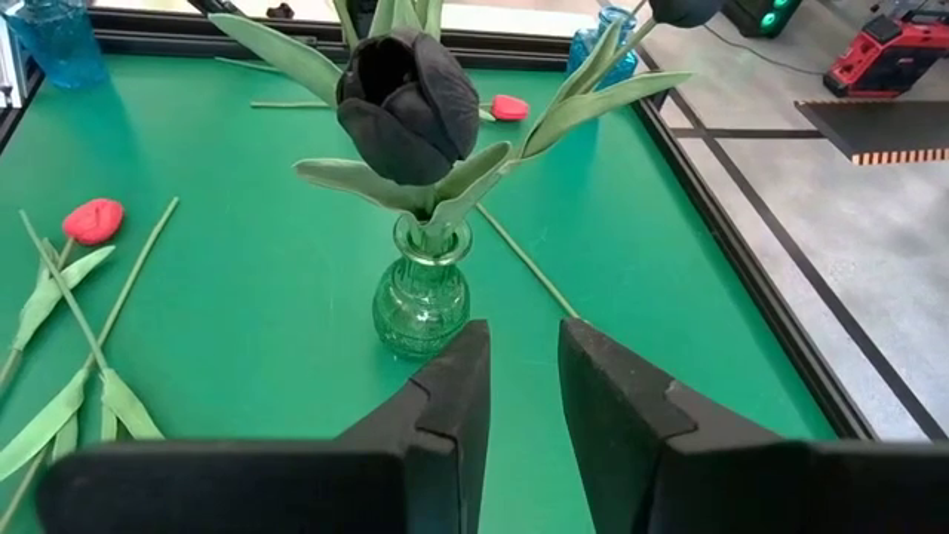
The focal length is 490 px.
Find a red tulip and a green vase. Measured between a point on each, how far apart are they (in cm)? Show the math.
Red tulip: at (91, 224), depth ≈ 40.2 cm
Green vase: at (423, 295), depth ≈ 33.4 cm
Offset across the image ≈ 29.2 cm
Depth offset = 40.2 - 33.4 = 6.8 cm
Straight-line distance = √(offset across the image² + depth offset²) = √(29.2² + 6.8²) = 30.0 cm
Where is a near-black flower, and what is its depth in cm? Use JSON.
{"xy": [436, 119], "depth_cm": 11.3}
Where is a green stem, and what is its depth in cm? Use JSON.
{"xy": [490, 217], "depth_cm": 51.0}
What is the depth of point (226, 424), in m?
0.341
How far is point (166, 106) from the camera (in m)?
0.534
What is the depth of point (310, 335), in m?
0.394
